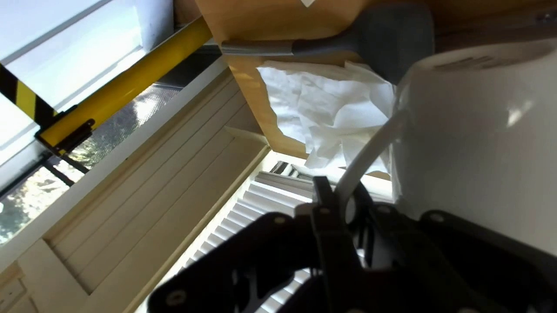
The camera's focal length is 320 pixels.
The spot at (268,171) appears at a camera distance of 74.3 centimeters.
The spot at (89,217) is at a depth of 86.6 centimeters.
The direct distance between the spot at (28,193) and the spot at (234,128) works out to 133.6 centimeters.
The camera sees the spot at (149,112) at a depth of 143.7 centimeters.
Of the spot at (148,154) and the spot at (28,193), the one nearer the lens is the spot at (148,154).
